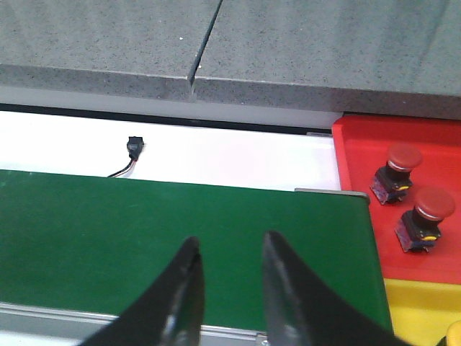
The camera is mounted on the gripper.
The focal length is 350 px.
### What distance is the red tray at pixel column 360, row 151 from the robot's fingertips? Give it in cm. Answer in a sentence.
The gap is 45.0 centimetres.

### Tell me how to nudge the arm so it's aiming right at the yellow tray at pixel column 414, row 311. Give it in cm. Reply in plain English.
Needs 18.3 centimetres right and 19.4 centimetres down to point at the yellow tray at pixel column 414, row 311.

### Is the tool tip left of the small black connector at pixel column 135, row 144? Return a boolean.
false

